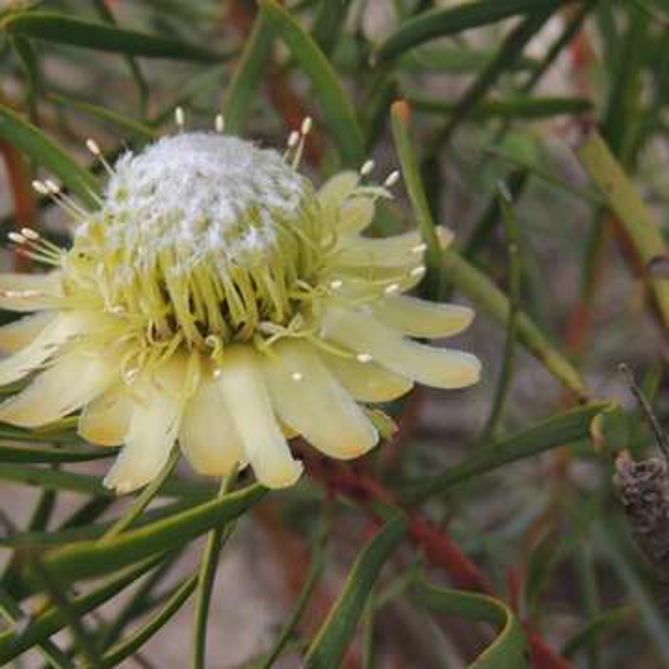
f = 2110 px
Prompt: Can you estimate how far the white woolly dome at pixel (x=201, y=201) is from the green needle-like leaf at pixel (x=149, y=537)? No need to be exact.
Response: 39 millimetres

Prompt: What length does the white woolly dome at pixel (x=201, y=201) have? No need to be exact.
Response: 18 millimetres

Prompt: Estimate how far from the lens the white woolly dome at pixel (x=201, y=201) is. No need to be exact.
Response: 178 millimetres

